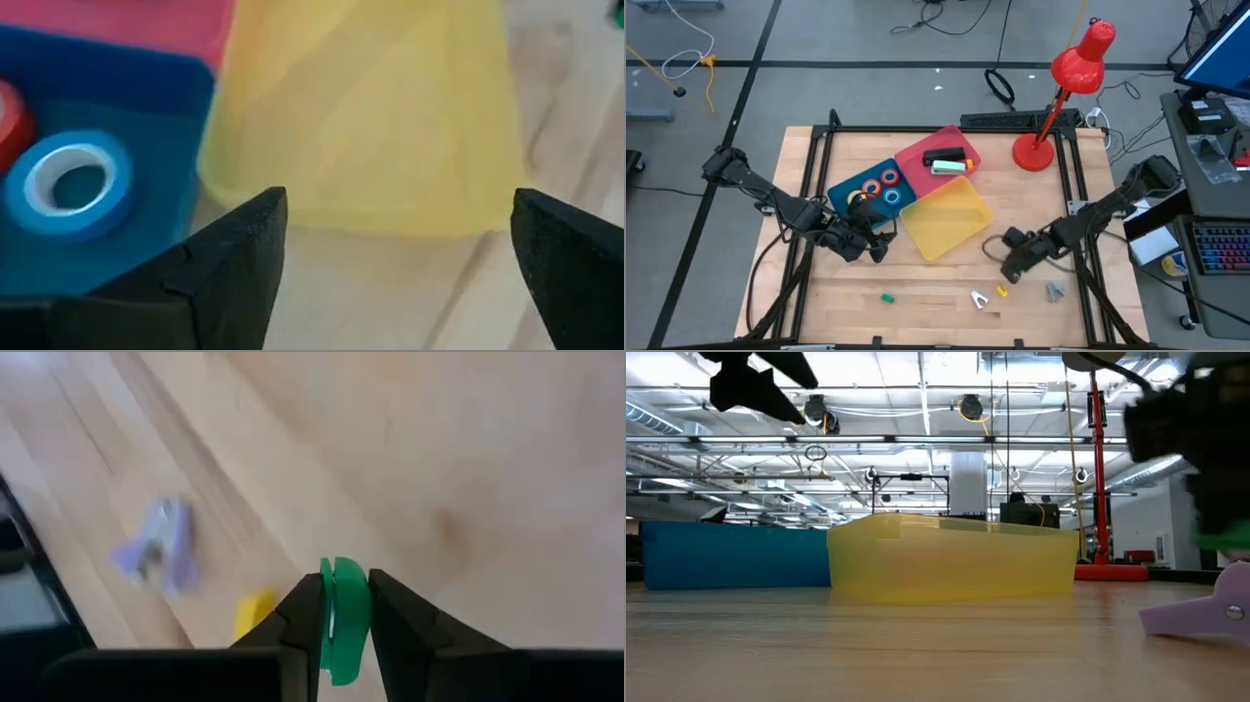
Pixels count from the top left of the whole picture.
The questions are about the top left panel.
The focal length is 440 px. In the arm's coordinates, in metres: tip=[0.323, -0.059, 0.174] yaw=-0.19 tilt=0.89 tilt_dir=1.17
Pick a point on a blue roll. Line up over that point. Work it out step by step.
Blue roll: pixel (70, 180)
Going straight down, the gripper lands at: (297, 301)
Error right in the image ≈ -0.143 m
Error up in the image ≈ 0.064 m
Image right, in the arm's axes = (cos(yaw), sin(yaw)) = (cos(-0.19), sin(-0.19)) = (0.982, -0.189)
Image up, in the arm's axes = (-sin(yaw), cos(yaw)) = (0.189, 0.982)
Move = error right · image right + error up · image up = -0.143 · (0.982, -0.189) + 0.064 · (0.189, 0.982) = (-0.128, 0.090) m
Target = tip + move = (0.323, -0.059) + (-0.128, 0.090) = (0.195, 0.031) m
Distance to move = √((-0.128)² + 0.090²) = 0.156 m
Lined up to begin with (within 0.02 m)? 0.156 ≥ 0.02, so no
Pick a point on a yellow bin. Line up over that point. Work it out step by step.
Yellow bin: pixel (372, 98)
Going straight down, the gripper lands at: (297, 301)
Error right in the image ≈ 0.049 m
Error up in the image ≈ 0.151 m
Image right, in the arm's axes = (cos(yaw), sin(yaw)) = (cos(-0.19), sin(-0.19)) = (0.982, -0.189)
Image up, in the arm's axes = (-sin(yaw), cos(yaw)) = (0.189, 0.982)
Move = error right · image right + error up · image up = 0.049 · (0.982, -0.189) + 0.151 · (0.189, 0.982) = (0.077, 0.139) m
Target = tip + move = (0.323, -0.059) + (0.077, 0.139) = (0.400, 0.080) m
Distance to move = √(0.077² + 0.139²) = 0.159 m
Lined up to begin with (within 0.02 m)? 0.159 ≥ 0.02, so no
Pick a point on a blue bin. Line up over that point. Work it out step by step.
Blue bin: pixel (120, 92)
Going straight down, the gripper lands at: (297, 301)
Error right in the image ≈ -0.124 m
Error up in the image ≈ 0.120 m
Image right, in the arm's axes = (cos(yaw), sin(yaw)) = (cos(-0.19), sin(-0.19)) = (0.982, -0.189)
Image up, in the arm's axes = (-sin(yaw), cos(yaw)) = (0.189, 0.982)
Move = error right · image right + error up · image up = -0.124 · (0.982, -0.189) + 0.120 · (0.189, 0.982) = (-0.099, 0.141) m
Target = tip + move = (0.323, -0.059) + (-0.099, 0.141) = (0.224, 0.082) m
Distance to move = √((-0.099)² + 0.141²) = 0.172 m
Lined up to begin with (within 0.02 m)? 0.172 ≥ 0.02, so no
